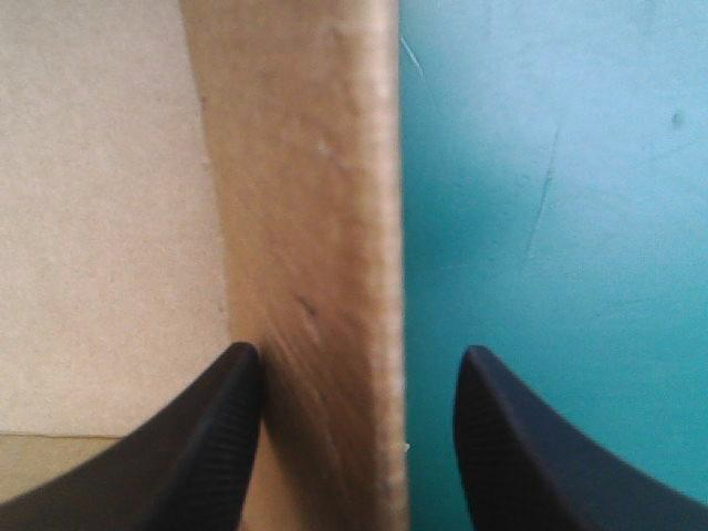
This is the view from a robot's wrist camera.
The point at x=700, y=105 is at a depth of 14.8 centimeters.
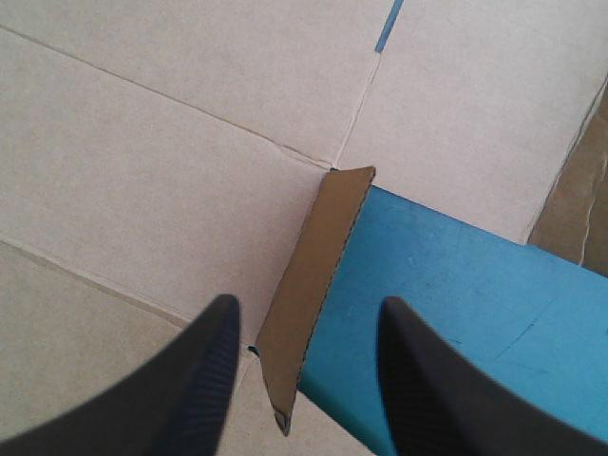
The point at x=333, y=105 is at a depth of 23.1 centimeters.
